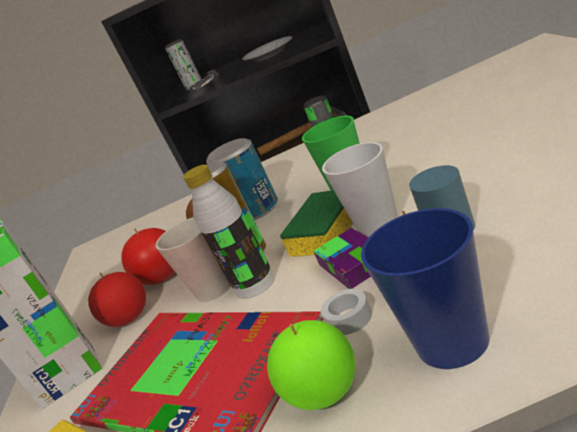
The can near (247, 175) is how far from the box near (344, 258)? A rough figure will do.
The distance of the box near (344, 258) from the can near (247, 175) is about 26 centimetres.
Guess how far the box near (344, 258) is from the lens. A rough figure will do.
The box near (344, 258) has a depth from the camera of 63 centimetres.
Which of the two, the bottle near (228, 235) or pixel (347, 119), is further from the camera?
Of the bottle near (228, 235) and pixel (347, 119), the more remote from the camera is pixel (347, 119).
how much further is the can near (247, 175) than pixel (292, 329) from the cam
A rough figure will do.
The depth of the can near (247, 175) exceeds that of pixel (292, 329) by 37 centimetres.
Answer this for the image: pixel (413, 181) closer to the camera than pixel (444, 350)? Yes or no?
no
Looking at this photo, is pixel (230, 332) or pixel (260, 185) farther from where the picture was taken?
Between pixel (230, 332) and pixel (260, 185), the greater distance from the camera belongs to pixel (260, 185).
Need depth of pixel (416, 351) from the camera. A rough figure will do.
The range from the camera to pixel (416, 351) is 49 centimetres.
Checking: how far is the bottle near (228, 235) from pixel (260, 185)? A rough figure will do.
The distance from the bottle near (228, 235) to pixel (260, 185) is 22 centimetres.
